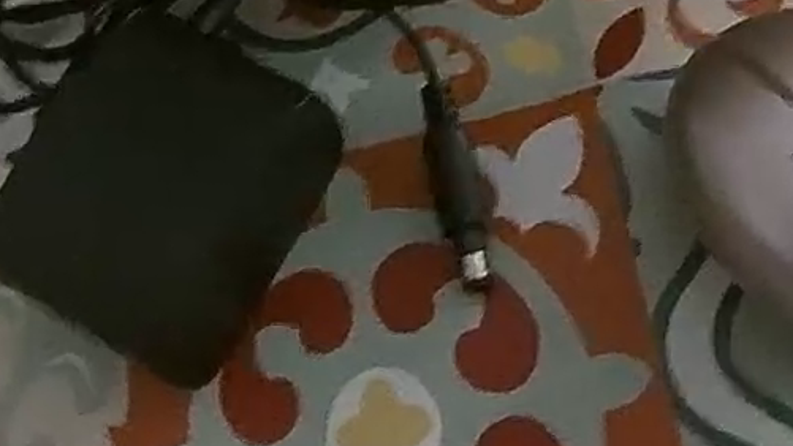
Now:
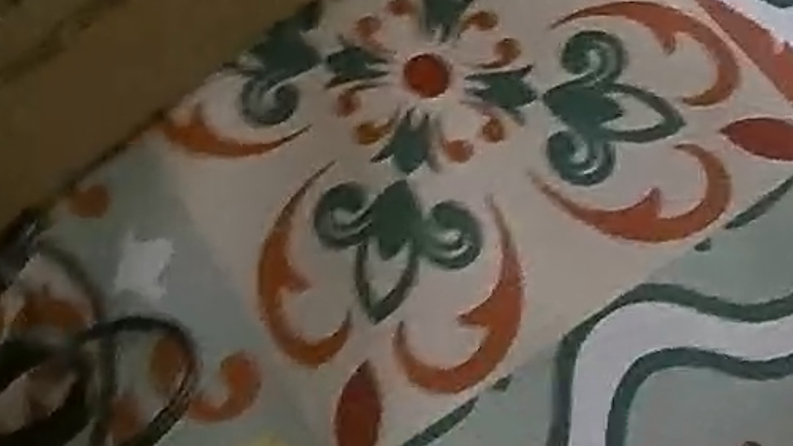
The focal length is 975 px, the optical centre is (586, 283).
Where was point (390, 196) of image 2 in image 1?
out of view
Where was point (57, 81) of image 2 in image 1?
out of view
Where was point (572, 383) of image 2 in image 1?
out of view
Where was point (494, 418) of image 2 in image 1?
hidden
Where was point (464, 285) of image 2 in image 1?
out of view
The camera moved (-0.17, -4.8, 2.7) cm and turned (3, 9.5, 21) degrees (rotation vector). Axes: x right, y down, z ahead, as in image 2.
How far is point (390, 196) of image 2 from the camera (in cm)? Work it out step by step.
In image 1: out of view, so can't triangulate
Depth by eye ~ 15.3 cm
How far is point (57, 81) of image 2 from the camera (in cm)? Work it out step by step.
In image 1: out of view, so can't triangulate
Depth by eye ~ 12.8 cm
